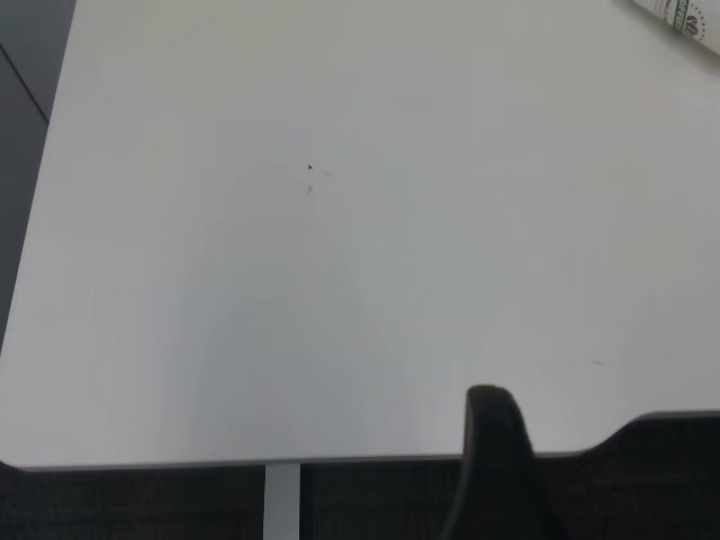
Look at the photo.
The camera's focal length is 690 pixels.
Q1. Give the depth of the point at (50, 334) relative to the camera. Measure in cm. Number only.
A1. 49.9

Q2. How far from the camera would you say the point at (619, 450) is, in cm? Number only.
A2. 124.4

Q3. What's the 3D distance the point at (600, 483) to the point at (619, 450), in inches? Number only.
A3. 2.8

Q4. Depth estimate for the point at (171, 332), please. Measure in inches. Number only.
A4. 19.7

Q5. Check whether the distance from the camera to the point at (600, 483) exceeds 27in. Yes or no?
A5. yes

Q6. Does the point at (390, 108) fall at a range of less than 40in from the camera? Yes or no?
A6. yes

